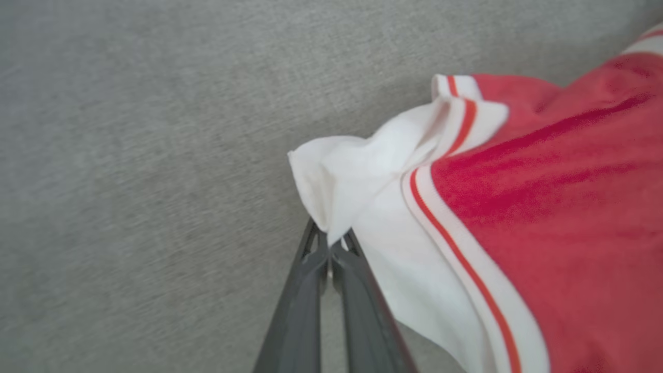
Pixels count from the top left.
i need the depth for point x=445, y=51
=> 12.9 cm
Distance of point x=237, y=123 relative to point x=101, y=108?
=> 5.9 cm
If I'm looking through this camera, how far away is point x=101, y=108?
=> 10.6 cm
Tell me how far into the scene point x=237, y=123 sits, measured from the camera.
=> 11.2 cm
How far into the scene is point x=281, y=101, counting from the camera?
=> 11.6 cm
